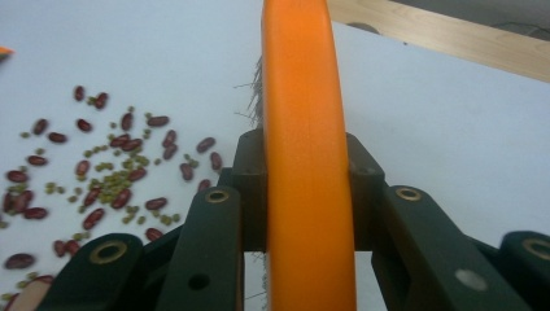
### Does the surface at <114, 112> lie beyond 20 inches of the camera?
nope

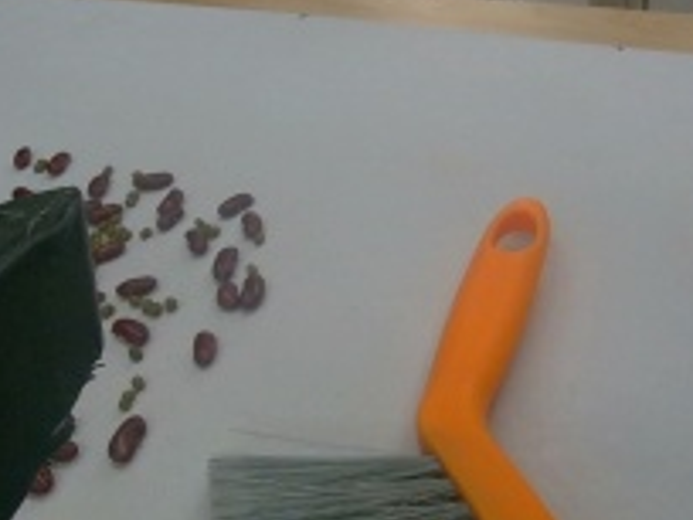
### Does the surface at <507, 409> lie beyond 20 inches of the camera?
nope

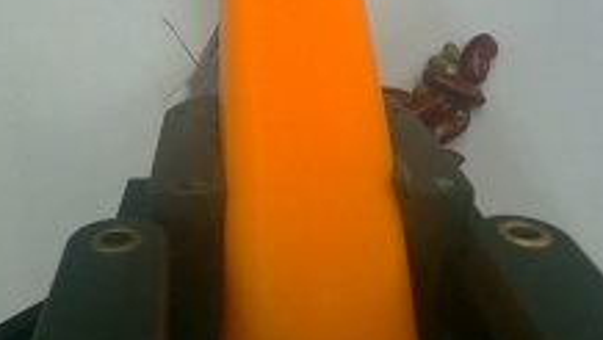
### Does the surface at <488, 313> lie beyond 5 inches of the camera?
nope

